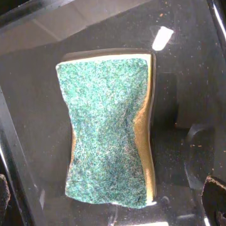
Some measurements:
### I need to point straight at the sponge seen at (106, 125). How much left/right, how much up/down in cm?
right by 0.1 centimetres and up by 1.4 centimetres

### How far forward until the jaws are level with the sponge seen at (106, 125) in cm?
approx. 3.4 centimetres

